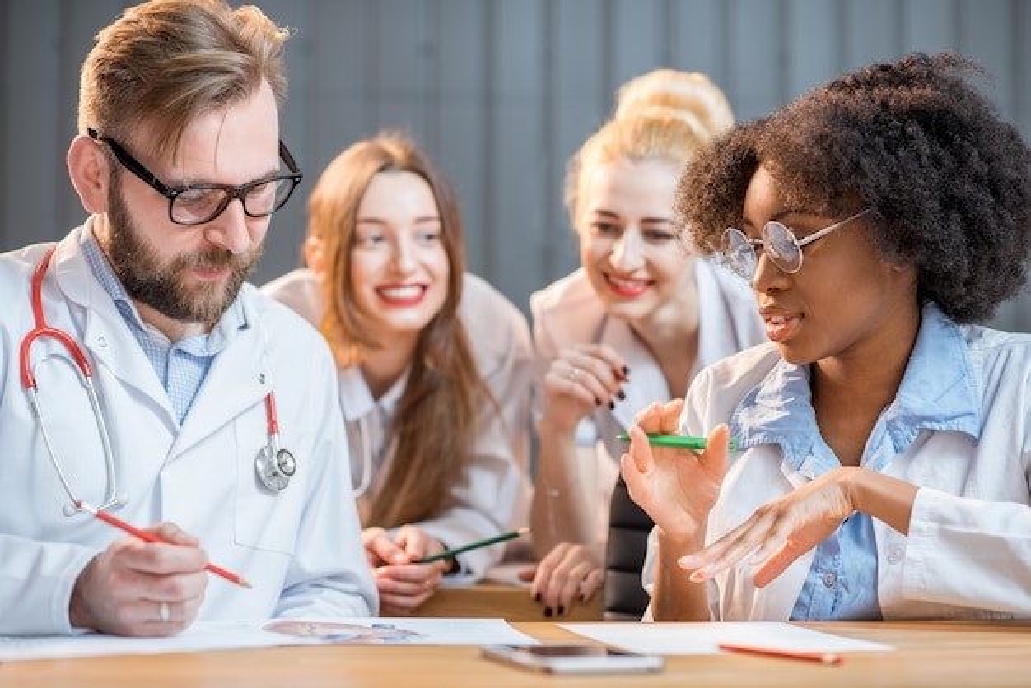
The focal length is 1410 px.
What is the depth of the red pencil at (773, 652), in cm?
160.9
